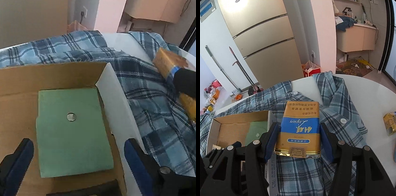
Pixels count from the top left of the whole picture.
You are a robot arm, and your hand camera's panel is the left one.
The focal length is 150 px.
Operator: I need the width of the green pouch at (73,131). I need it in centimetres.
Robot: 7.1 centimetres
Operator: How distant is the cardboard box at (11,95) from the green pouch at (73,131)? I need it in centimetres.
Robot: 8.5 centimetres
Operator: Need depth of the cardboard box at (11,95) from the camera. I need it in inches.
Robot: 6.4 inches
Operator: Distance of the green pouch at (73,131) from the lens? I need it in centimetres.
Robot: 14.4 centimetres
